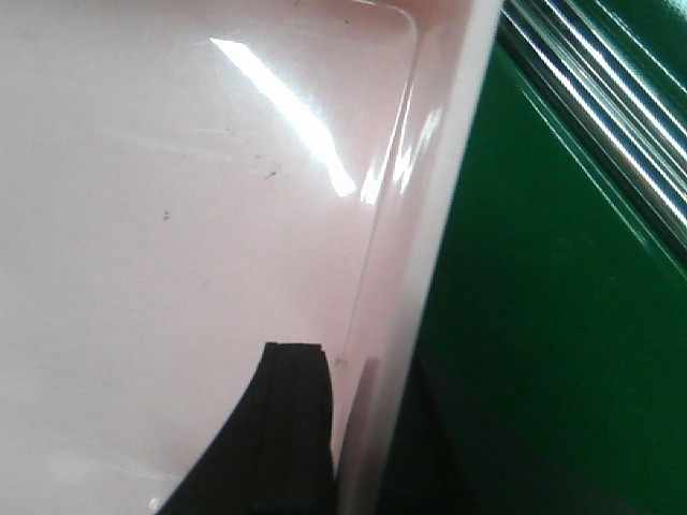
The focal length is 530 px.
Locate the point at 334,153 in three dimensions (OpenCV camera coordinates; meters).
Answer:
(-0.002, -0.033, 0.203)

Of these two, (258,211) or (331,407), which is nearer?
(331,407)

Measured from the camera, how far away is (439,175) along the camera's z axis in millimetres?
119

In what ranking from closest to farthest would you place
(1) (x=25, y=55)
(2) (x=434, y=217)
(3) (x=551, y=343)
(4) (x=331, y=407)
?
(4) (x=331, y=407), (2) (x=434, y=217), (1) (x=25, y=55), (3) (x=551, y=343)

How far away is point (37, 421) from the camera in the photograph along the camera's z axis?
7.68 inches

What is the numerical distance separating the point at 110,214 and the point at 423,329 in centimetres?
20.3

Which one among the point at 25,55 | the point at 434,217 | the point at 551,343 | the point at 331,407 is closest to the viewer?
the point at 331,407

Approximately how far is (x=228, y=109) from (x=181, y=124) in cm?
1.8

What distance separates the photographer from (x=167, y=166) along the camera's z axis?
0.195 meters

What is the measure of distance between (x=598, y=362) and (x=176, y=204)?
0.272m

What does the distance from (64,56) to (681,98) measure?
39.2 centimetres

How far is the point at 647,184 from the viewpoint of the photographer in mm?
359

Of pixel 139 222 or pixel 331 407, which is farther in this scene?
pixel 139 222

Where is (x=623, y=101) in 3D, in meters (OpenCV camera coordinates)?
(0.197, -0.097, 0.375)

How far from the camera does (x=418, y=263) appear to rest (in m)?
0.128

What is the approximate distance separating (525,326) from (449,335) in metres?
0.047

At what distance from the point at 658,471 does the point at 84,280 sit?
0.332 metres

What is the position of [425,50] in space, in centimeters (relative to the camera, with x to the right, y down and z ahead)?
(2.9, -6.4, 18.1)

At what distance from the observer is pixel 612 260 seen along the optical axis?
0.348 m

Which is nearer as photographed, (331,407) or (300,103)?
(331,407)

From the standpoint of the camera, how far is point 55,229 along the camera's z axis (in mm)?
191

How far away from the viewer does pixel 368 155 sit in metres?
0.198

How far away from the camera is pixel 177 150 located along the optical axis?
19.6cm
